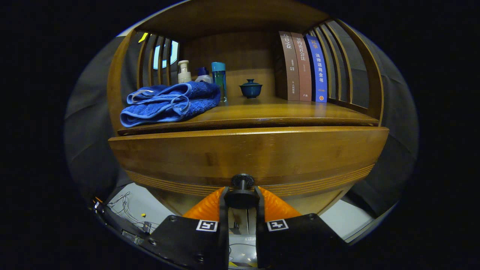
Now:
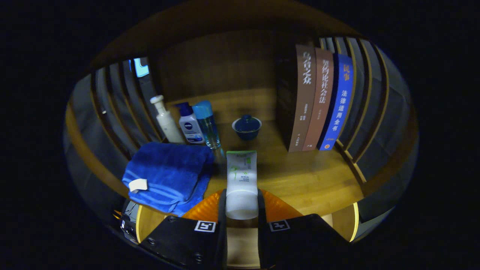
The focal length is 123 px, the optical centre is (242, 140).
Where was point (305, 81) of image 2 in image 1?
[287, 47]
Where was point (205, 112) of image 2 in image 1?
[219, 66]
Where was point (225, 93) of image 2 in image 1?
[233, 72]
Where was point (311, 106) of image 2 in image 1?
[295, 61]
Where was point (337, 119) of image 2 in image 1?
[320, 72]
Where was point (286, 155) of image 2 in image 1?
[286, 102]
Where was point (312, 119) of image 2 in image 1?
[300, 71]
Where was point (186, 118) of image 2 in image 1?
[202, 77]
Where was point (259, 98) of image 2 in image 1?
[261, 76]
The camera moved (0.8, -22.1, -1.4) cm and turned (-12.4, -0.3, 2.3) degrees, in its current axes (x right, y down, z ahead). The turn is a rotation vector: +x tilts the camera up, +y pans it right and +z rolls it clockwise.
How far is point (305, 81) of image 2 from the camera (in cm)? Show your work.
Match in image 1: (287, 47)
Lens distortion: too large to triangulate
Depth ≈ 16.0 cm
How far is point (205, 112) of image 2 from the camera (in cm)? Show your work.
Match in image 1: (219, 66)
Lens distortion: too large to triangulate
Depth ≈ 24.5 cm
